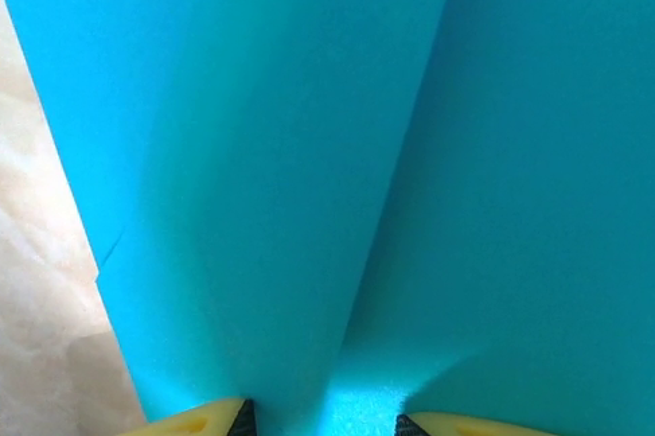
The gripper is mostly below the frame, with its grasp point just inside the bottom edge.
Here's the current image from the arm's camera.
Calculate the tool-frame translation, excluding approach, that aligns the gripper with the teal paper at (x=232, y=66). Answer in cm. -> Left by 1.5 cm / up by 6.0 cm
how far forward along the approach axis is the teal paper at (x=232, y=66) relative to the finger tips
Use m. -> 0.008 m
